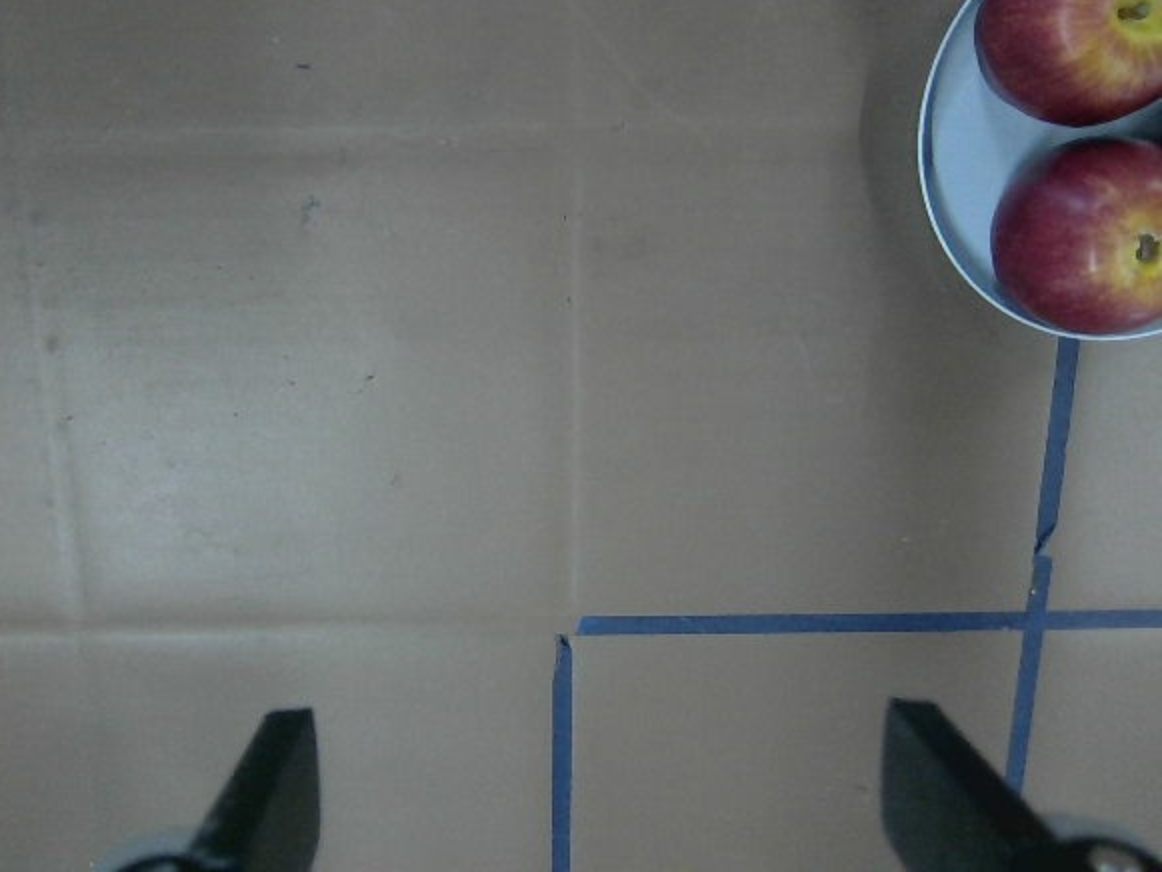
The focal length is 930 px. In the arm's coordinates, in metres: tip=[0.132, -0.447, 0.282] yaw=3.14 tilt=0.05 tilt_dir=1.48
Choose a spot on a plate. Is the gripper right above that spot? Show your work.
Plate: pixel (973, 137)
Where the gripper would land: (555, 419)
Offset right in the image ≈ 0.185 m
Offset up in the image ≈ 0.124 m
Image right, in the arm's axes = (cos(yaw), sin(yaw)) = (cos(3.14), sin(3.14)) = (-1.000, 0.002)
Image up, in the arm's axes = (-sin(yaw), cos(yaw)) = (-0.002, -1.000)
Move = offset right × image right + offset up × image up = 0.185 × (-1.000, 0.002) + 0.124 × (-0.002, -1.000) = (-0.185, -0.124) m
Goal = tip + move = (0.132, -0.447) + (-0.185, -0.124) = (-0.053, -0.571) m
Distance to move = √((-0.185)² + (-0.124)²) = 0.223 m
Lined up (within 0.02 m)? 0.223 ≥ 0.02, so no
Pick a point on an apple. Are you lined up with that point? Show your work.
Apple: pixel (1079, 213)
Where the gripper would land: (555, 419)
Offset right in the image ≈ 0.203 m
Offset up in the image ≈ 0.089 m
Image right, in the arm's axes = (cos(yaw), sin(yaw)) = (cos(3.14), sin(3.14)) = (-1.000, 0.002)
Image up, in the arm's axes = (-sin(yaw), cos(yaw)) = (-0.002, -1.000)
Move = offset right × image right + offset up × image up = 0.203 × (-1.000, 0.002) + 0.089 × (-0.002, -1.000) = (-0.203, -0.089) m
Goal = tip + move = (0.132, -0.447) + (-0.203, -0.089) = (-0.071, -0.536) m
Distance to move = √((-0.203)² + (-0.089)²) = 0.222 m
Lined up (within 0.02 m)? 0.222 ≥ 0.02, so no
